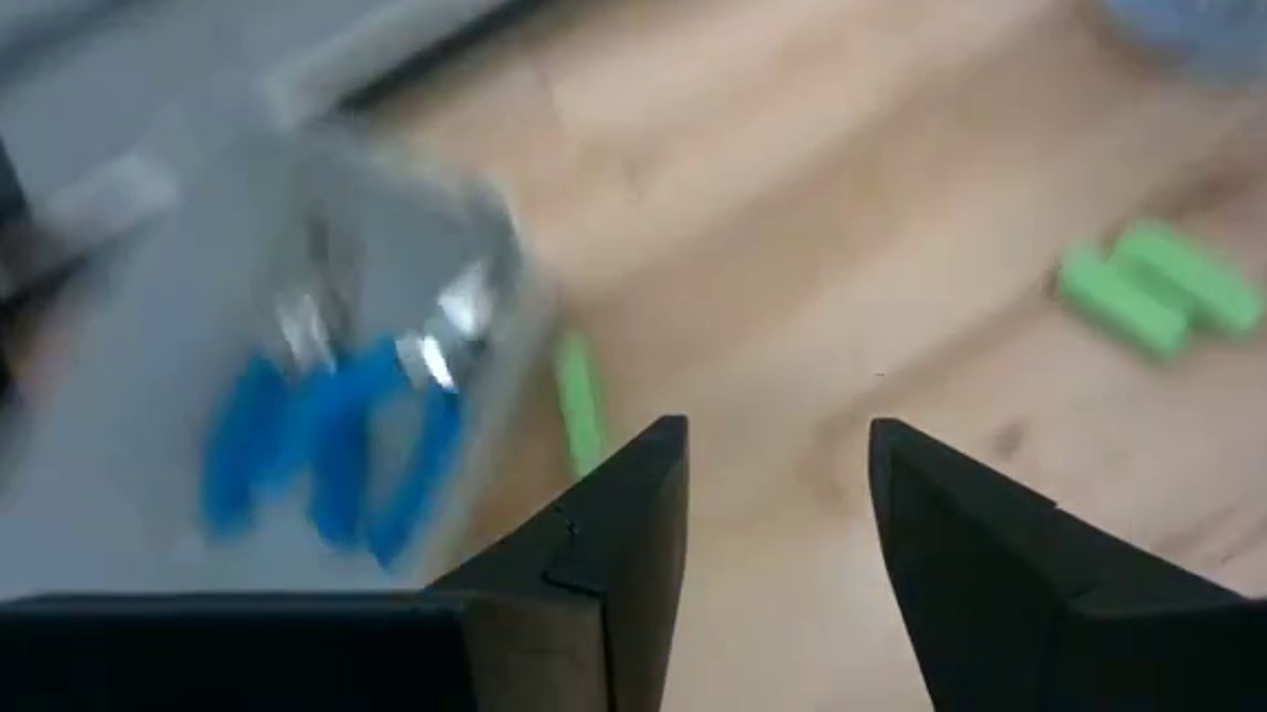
Question: Looking at the light-green eraser block at (x=1097, y=290), how wide is it? A rough figure will do. Use a full sentence.
Answer: The light-green eraser block at (x=1097, y=290) measures 2 centimetres across.

Question: Check the length of the light-green eraser block at (x=1097, y=290). A rough figure will do. Use a full sentence.
Answer: Judging from the image, the light-green eraser block at (x=1097, y=290) is about 6 centimetres long.

Question: Work out how far the light-green eraser block at (x=1097, y=290) is from the camera's viewpoint. A rough figure will do. Use a full sentence.
Answer: Along the camera's viewing axis, the light-green eraser block at (x=1097, y=290) is 30 centimetres out.

